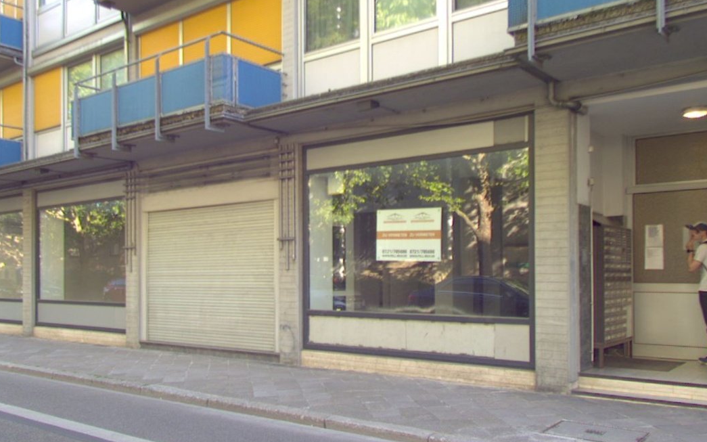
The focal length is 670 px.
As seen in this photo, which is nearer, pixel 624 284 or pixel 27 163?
pixel 624 284

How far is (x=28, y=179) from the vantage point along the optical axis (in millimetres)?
14410

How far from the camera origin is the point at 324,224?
10839 mm

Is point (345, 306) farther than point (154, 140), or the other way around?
point (345, 306)

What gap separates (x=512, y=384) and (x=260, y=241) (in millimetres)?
4534

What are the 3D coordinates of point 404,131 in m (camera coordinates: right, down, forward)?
(0.66, -1.19, 9.55)

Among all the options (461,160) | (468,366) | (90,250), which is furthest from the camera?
(90,250)

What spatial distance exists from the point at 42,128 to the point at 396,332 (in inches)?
398

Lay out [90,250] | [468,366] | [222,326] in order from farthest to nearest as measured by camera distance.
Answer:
1. [90,250]
2. [222,326]
3. [468,366]

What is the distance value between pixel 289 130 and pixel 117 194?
480 centimetres

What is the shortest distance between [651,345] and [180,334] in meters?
7.51

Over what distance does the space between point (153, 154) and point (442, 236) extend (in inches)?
226

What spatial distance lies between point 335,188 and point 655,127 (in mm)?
4481

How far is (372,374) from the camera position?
9.56 meters

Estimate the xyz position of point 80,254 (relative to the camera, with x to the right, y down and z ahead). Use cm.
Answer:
(-858, 99, 2037)

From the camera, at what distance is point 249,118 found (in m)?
9.75

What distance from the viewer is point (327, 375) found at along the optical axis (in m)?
9.56

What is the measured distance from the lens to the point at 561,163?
27.0ft

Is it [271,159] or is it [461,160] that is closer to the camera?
[461,160]

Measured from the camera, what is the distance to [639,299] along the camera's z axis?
32.9ft

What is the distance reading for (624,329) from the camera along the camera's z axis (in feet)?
33.1

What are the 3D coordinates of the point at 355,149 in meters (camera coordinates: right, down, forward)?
(0.01, -1.01, 9.98)

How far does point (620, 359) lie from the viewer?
371 inches
